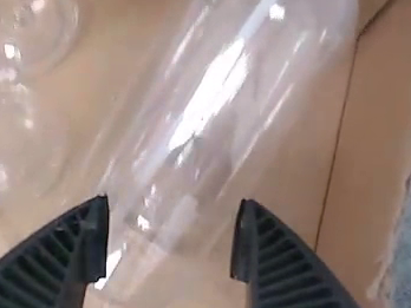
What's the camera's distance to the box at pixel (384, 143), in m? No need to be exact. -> ~0.15 m
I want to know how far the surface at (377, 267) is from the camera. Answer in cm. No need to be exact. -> ~14 cm
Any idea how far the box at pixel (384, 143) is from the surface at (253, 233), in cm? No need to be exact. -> ~5 cm
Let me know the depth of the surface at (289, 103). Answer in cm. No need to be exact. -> ~19 cm
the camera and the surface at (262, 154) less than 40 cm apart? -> Yes
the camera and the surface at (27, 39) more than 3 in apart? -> Yes
